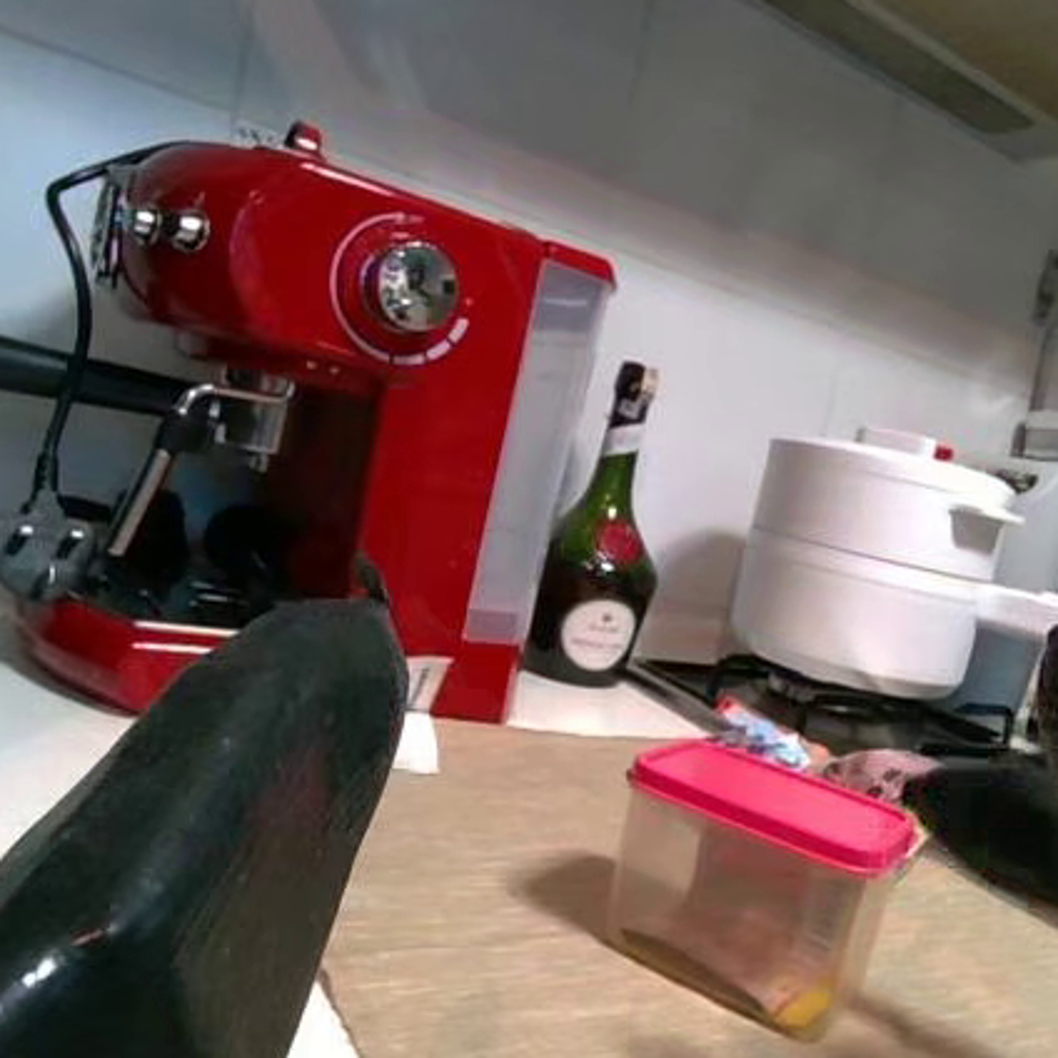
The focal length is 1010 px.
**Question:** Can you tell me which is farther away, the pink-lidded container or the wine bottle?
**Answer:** wine bottle

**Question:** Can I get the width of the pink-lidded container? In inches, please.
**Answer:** 3.5

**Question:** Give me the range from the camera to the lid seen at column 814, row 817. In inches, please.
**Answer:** 12.9

